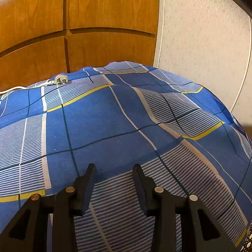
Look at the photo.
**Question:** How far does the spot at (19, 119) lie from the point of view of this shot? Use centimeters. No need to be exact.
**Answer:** 17 cm.

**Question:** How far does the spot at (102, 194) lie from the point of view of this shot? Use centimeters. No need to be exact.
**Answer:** 10 cm.

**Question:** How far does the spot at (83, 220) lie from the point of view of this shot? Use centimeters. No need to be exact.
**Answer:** 7 cm.

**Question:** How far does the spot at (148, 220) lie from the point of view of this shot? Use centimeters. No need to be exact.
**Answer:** 8 cm.

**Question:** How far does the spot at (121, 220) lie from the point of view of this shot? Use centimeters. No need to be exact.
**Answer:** 8 cm.

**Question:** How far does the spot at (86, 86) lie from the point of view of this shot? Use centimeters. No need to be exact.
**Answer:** 21 cm.

